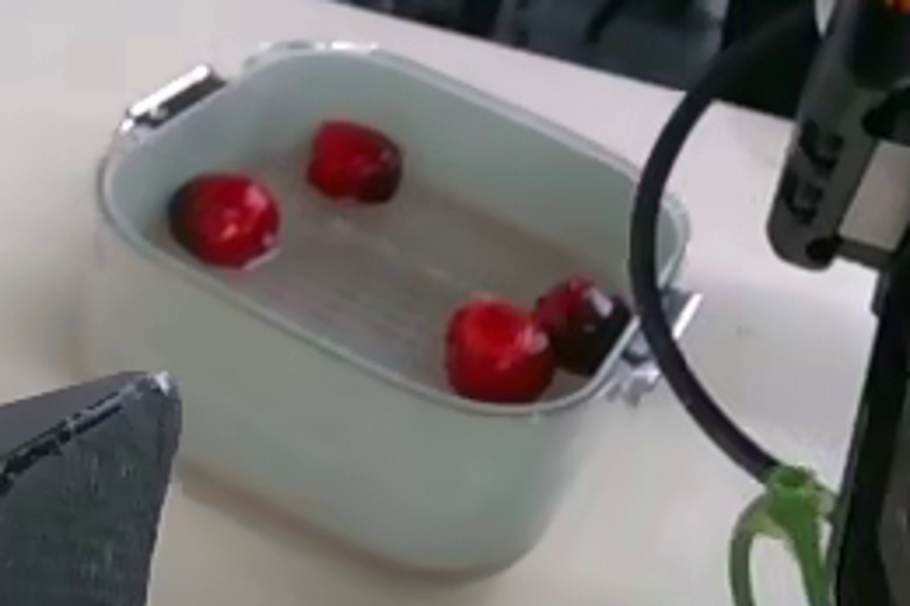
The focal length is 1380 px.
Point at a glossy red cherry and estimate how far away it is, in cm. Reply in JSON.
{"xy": [351, 159], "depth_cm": 44.6}
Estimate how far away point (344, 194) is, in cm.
45.0
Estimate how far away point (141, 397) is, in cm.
9.4
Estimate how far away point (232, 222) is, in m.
0.397
